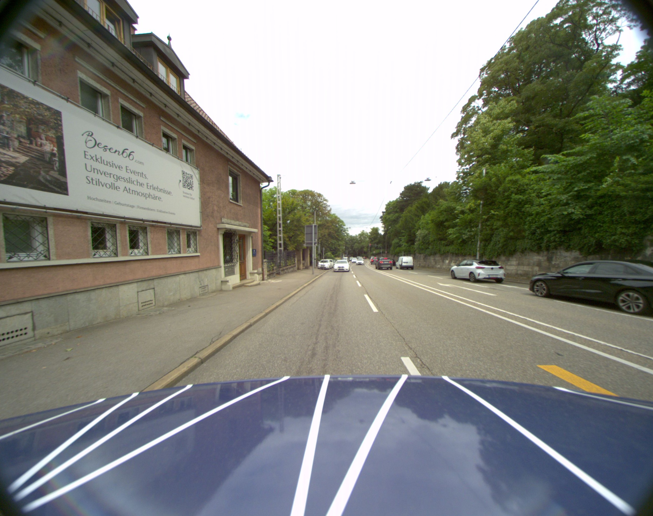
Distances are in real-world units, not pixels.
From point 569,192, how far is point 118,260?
20146 mm

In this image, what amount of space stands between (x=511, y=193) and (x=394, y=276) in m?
9.68

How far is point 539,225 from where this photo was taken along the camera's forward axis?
43.4ft

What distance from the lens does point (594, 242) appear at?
407 inches

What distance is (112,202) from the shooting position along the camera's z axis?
5.26 meters

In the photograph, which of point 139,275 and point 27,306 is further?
point 139,275

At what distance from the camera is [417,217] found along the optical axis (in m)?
38.2

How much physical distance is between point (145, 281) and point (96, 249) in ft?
4.23

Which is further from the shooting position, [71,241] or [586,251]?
[586,251]

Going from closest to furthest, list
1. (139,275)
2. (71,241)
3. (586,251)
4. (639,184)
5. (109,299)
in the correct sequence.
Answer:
(71,241) → (109,299) → (139,275) → (639,184) → (586,251)

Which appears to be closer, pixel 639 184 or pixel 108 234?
pixel 108 234

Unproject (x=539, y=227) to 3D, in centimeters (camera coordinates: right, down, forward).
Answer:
(1223, -191, 1326)

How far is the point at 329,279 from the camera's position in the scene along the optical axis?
1779 cm

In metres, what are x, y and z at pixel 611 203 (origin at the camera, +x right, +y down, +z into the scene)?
(11.82, -2.35, 9.55)

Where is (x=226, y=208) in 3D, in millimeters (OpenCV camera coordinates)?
(-4580, -2331, 10393)

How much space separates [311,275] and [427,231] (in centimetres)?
1981

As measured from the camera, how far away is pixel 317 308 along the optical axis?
7869mm

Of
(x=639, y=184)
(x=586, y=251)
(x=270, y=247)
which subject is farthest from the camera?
(x=270, y=247)

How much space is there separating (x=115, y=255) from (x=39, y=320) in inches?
72.1

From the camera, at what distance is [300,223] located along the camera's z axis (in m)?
25.7

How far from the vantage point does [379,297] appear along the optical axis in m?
9.21

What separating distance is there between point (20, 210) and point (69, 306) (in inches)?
72.4

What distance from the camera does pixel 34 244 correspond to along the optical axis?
4.07 metres
